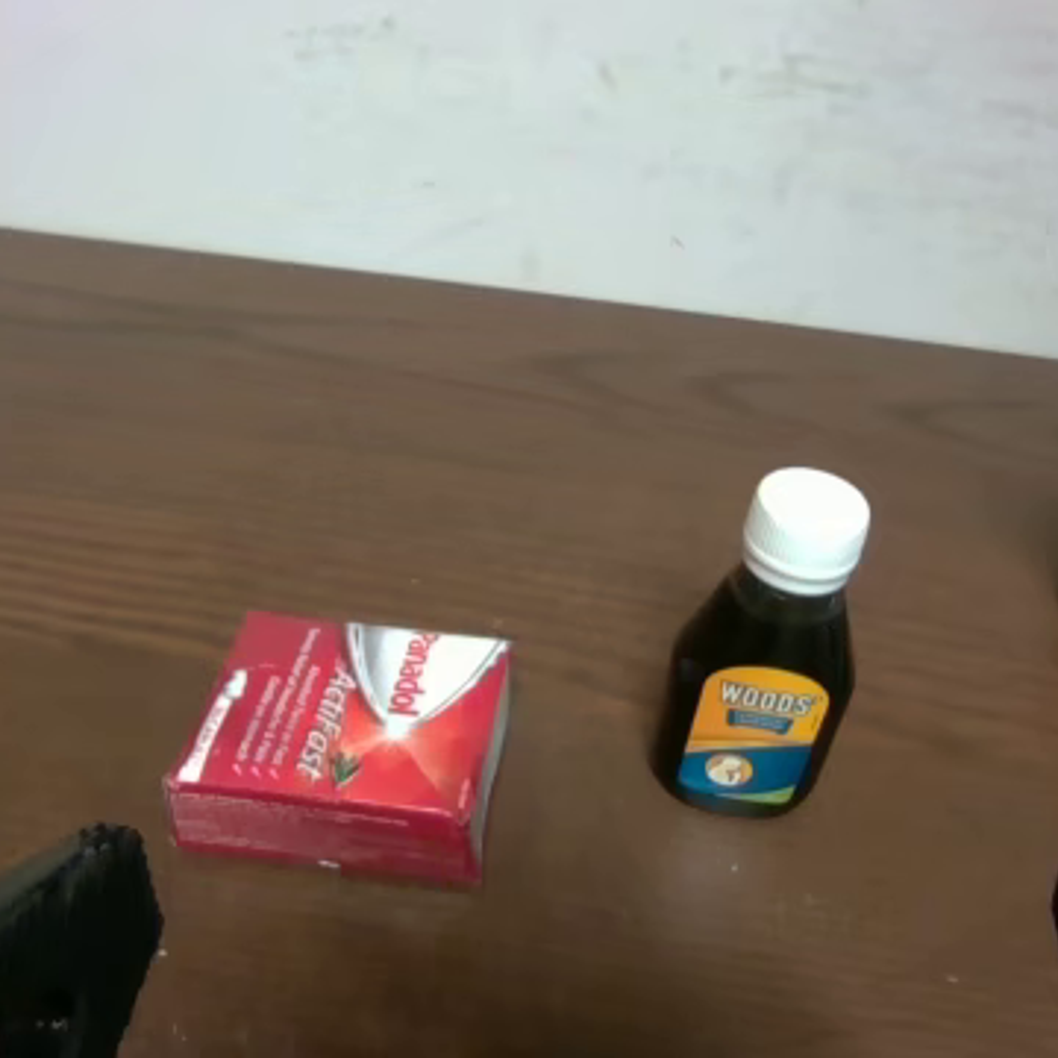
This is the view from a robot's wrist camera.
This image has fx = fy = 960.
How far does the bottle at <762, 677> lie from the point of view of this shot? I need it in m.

0.263

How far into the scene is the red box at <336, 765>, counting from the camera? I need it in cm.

26.1

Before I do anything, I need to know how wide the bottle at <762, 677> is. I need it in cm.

4.6

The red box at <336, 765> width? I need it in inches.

3.3

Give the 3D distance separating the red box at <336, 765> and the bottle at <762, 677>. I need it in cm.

11.9

